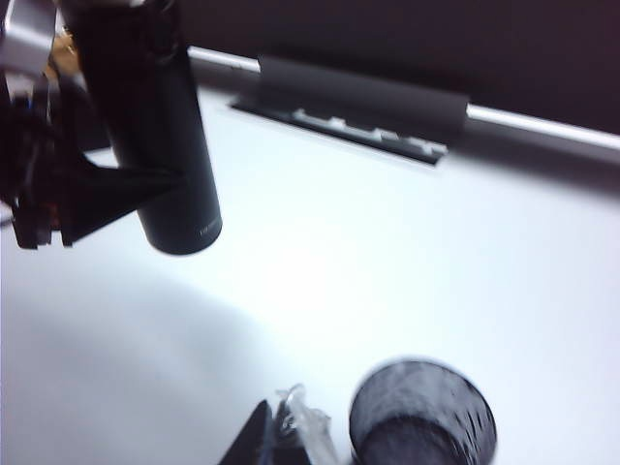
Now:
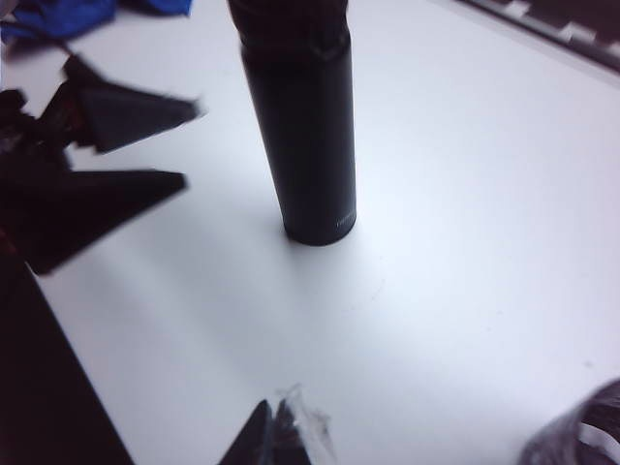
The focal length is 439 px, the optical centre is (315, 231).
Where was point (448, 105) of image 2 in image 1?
[288, 201]
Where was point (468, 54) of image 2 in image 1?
[302, 161]
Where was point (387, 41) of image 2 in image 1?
[237, 160]
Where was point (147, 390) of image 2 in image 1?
out of view
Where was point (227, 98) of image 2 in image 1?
hidden
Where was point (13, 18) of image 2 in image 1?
out of view
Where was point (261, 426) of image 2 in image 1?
on the gripper
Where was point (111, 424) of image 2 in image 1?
out of view
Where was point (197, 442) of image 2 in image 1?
out of view
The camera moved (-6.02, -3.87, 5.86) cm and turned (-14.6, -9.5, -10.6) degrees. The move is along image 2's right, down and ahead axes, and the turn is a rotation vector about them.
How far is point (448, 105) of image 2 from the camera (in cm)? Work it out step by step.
Match in image 1: (288, 201)
Lens distortion: small
Without the rotation = (288, 201) rotated by (14.6, 9.5, 10.6) degrees = (379, 86)
Shift in x = 379 - 448 = -69 px
Pixels from centre = 379 - 315 = 64 px
Depth = (focal length · move right - pixels from centre · move ahead) / shift = (439 · (-6.02) - 64 · 5.86) / (-69) = (-2642.78 - 375.04) / (-69) = -3017.82 / (-69) = 43.7 cm
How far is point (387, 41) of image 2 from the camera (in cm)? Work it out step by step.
Match in image 1: (237, 160)
Lens distortion: small
Without the rotation = (237, 160) rotated by (14.6, 9.5, 10.6) degrees = (333, 32)
Shift in x = 333 - 387 = -54 px
Pixels from centre = 333 - 315 = 18 px
Depth = (focal length · move right - pixels from centre · move ahead) / shift = (439 · (-6.02) - 18 · 5.86) / (-54) = (-2642.78 - 105.48) / (-54) = -2748.26 / (-54) = 50.9 cm
